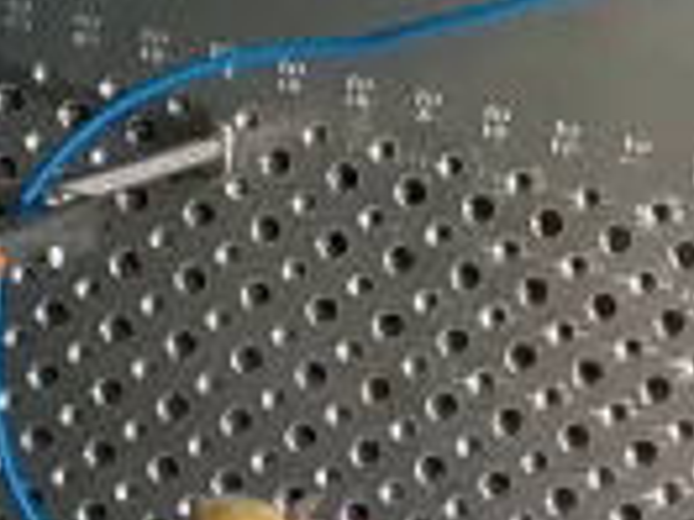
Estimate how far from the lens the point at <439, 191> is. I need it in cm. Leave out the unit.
45
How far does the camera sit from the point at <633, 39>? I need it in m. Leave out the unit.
0.42
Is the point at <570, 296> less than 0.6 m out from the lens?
yes
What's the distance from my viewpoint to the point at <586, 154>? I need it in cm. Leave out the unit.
43
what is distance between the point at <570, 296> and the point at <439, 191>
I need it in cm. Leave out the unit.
5
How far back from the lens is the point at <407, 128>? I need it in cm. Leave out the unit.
45
